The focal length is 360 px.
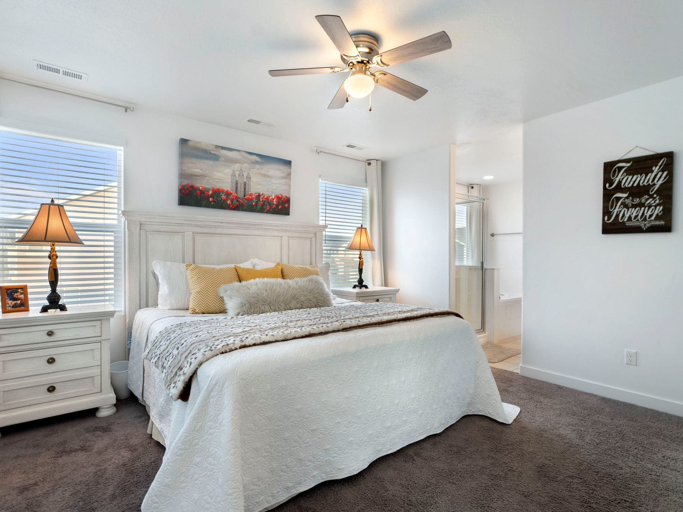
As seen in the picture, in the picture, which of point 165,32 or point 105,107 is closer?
point 165,32

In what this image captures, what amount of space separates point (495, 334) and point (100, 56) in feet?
16.7

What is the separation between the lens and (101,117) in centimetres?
302

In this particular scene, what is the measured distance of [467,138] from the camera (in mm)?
4052

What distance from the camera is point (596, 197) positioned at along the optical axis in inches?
120

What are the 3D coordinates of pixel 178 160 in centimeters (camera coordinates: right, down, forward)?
(-156, -91, 342)

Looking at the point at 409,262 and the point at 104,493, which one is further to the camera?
the point at 409,262

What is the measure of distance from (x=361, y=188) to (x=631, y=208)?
297cm

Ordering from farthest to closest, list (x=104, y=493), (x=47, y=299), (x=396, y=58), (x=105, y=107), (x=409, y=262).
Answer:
(x=409, y=262) → (x=105, y=107) → (x=47, y=299) → (x=396, y=58) → (x=104, y=493)

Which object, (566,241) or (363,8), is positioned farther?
(566,241)

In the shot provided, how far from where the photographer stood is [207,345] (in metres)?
1.65

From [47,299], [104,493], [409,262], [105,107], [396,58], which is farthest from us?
[409,262]

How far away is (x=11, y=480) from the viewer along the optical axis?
175 cm

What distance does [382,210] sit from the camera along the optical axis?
5.06 m

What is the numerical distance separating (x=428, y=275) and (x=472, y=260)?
0.82 meters

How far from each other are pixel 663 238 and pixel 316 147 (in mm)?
3403

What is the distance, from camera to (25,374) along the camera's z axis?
7.38 ft

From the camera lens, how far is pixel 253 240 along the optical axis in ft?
12.4

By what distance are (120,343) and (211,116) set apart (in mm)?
2227

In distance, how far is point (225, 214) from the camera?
372 centimetres

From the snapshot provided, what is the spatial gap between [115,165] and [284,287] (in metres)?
1.91

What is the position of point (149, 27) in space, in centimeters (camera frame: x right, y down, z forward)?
(-112, -133, 208)

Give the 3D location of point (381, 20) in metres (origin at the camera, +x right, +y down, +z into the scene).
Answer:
(0.22, -1.32, 2.02)
